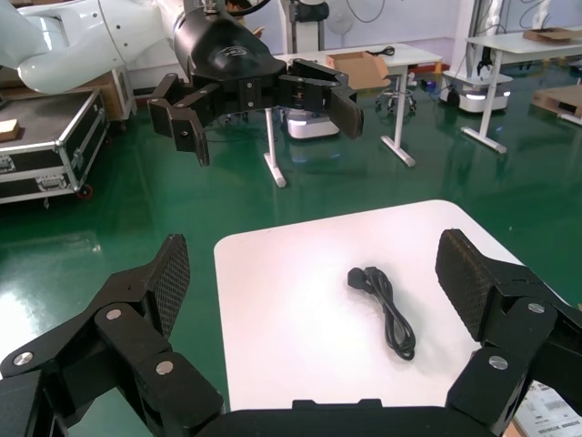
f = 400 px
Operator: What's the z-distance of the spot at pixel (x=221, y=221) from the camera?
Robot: roughly 2.1 metres
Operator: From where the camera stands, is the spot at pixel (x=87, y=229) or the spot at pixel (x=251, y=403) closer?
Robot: the spot at pixel (x=251, y=403)
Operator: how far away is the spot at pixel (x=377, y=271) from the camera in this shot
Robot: roughly 0.7 metres
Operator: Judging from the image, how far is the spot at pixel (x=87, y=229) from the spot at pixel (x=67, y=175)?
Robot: roughly 0.3 metres
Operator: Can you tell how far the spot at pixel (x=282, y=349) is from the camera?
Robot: roughly 0.7 metres
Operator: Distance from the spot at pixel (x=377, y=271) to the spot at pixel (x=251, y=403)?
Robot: roughly 0.3 metres
